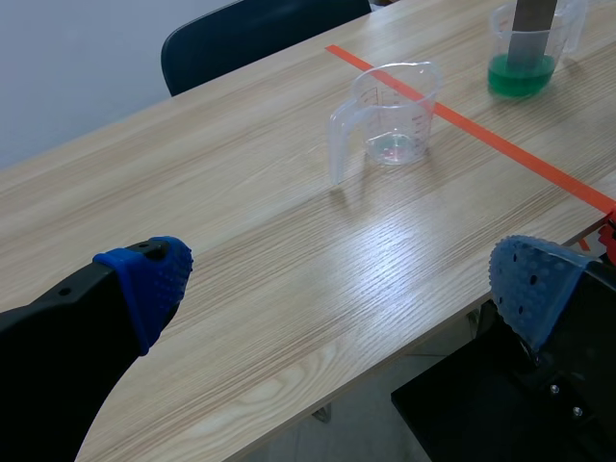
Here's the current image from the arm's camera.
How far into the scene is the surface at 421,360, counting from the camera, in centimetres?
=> 100.8 cm
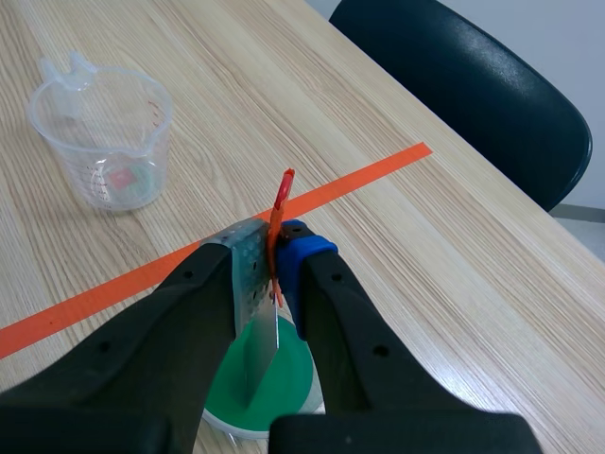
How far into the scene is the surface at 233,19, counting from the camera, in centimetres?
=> 52.1 cm
